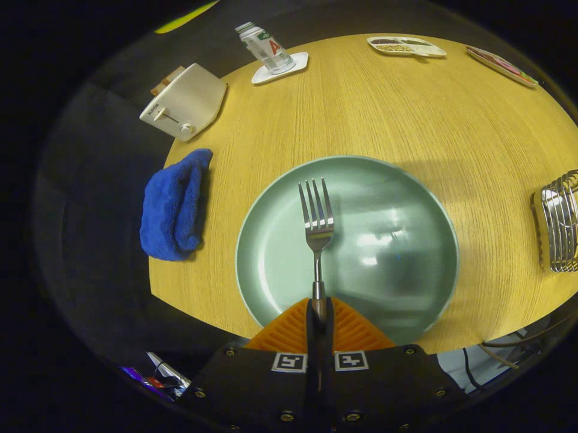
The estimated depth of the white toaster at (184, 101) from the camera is twenty-five centimetres.
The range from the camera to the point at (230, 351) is six centimetres.
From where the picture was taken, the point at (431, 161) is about fifteen centimetres away.
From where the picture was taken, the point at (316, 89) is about twenty-six centimetres away.
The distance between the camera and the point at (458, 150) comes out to thirteen centimetres.
